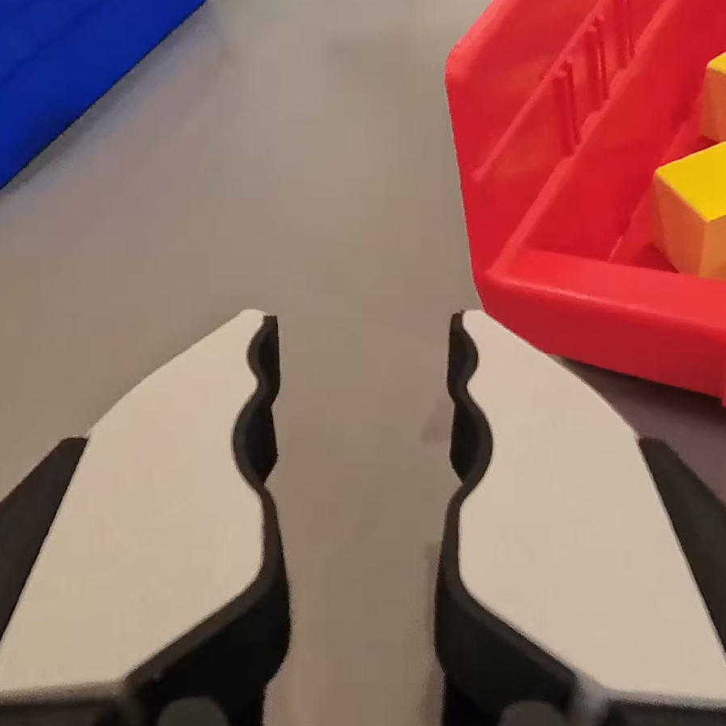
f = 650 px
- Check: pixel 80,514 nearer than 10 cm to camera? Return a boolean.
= True
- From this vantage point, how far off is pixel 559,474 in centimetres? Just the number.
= 8.6
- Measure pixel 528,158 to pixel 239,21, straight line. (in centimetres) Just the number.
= 42.3
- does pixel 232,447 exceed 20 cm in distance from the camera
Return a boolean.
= False
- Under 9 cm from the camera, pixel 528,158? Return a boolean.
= False
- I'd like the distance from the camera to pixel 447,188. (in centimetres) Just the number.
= 29.2
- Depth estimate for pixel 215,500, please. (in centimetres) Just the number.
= 8.2
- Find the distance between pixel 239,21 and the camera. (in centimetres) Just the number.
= 51.3
